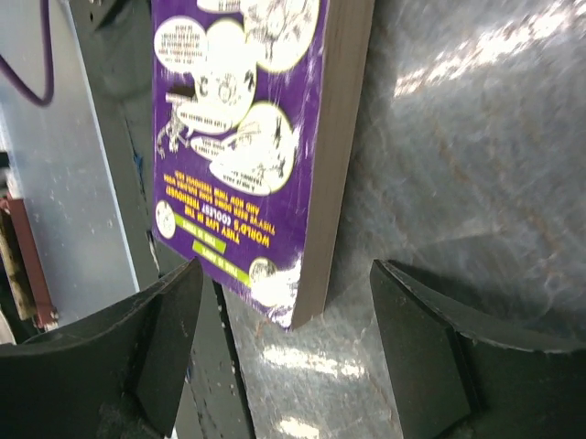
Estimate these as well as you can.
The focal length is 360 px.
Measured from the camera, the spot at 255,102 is 151 millimetres away.
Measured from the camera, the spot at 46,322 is 540 millimetres away.
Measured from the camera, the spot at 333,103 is 132 millimetres away.
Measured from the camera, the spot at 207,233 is 193 millimetres away.
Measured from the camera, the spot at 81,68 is 320 millimetres away.
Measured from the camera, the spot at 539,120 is 105 millimetres away.
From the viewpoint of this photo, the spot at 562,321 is 111 millimetres away.
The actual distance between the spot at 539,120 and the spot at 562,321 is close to 63 millimetres.
